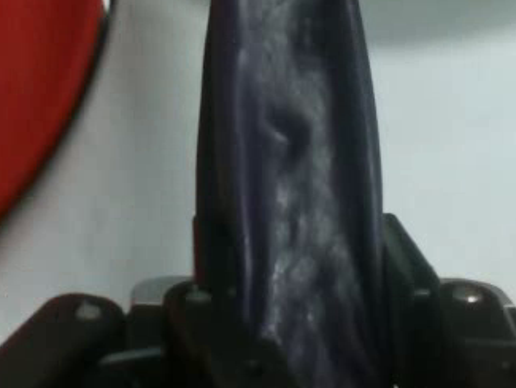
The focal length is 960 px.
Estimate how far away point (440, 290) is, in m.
0.139
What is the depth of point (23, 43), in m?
0.307
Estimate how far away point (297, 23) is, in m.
0.176
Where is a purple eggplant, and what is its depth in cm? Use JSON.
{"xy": [288, 240], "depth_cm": 16.1}
